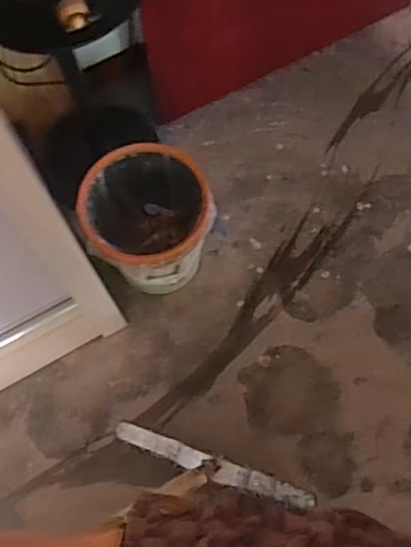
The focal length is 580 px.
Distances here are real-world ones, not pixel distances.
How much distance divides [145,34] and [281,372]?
79.8 cm

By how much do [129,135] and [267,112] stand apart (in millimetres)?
378

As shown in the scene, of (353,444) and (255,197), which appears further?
(255,197)

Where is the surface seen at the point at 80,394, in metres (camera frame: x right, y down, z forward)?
(-0.277, 0.269, 1.308)

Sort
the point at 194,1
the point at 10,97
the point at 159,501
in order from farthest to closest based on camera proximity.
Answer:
1. the point at 10,97
2. the point at 194,1
3. the point at 159,501

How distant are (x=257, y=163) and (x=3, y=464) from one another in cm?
94.6

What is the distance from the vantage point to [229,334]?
1338 mm

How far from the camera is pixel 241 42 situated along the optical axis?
1.45m

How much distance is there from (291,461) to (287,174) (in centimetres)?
71.8

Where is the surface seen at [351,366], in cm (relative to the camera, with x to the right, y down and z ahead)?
(33.3, 21.2, 131.6)

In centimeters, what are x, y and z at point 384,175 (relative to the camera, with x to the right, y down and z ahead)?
(46.3, -25.3, 149.0)

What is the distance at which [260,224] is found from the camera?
1452 mm

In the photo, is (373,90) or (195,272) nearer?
(195,272)

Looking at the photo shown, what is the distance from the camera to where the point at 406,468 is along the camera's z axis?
4.044 feet

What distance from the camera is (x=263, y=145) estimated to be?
1.54 meters

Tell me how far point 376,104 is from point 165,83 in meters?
0.58

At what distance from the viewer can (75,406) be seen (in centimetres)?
129.9

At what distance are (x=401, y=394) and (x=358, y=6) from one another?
1.05 m

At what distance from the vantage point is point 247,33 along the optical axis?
1432mm

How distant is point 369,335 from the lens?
52.78 inches

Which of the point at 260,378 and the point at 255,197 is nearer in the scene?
the point at 260,378

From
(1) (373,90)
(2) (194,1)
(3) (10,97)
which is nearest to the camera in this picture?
(2) (194,1)

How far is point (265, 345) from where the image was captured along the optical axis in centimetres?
132.8
